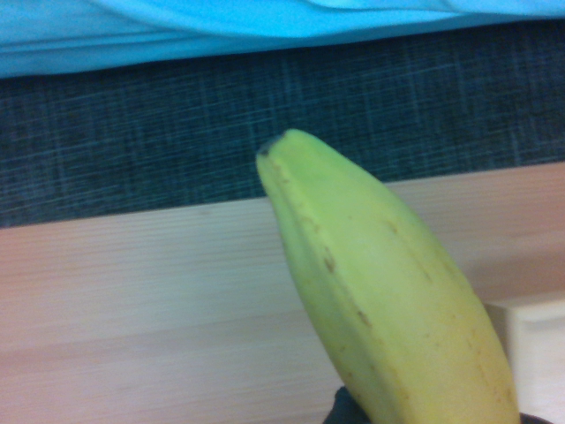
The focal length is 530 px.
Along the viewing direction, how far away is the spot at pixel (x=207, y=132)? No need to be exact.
88 cm
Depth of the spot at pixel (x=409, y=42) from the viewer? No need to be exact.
95 cm
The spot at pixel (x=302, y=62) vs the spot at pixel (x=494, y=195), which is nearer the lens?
the spot at pixel (x=494, y=195)
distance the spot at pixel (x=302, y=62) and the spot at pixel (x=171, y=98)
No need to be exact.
23 cm
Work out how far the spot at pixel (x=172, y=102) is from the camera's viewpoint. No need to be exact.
87 cm
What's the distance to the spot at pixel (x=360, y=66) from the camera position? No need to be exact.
94 cm
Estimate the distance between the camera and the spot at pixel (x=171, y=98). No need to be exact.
88 cm
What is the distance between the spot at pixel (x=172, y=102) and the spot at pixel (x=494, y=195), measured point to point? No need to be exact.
62 cm
